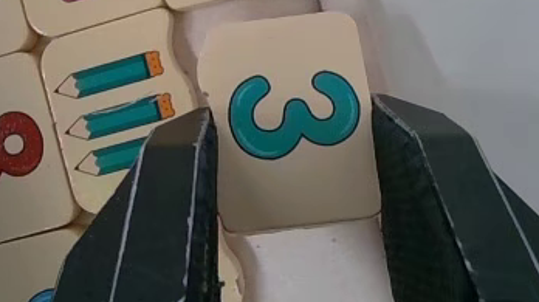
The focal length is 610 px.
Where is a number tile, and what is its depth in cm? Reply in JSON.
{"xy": [284, 84], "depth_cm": 10.1}
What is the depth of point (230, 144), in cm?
9.9
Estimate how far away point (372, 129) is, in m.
0.097
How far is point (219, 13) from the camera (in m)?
0.118
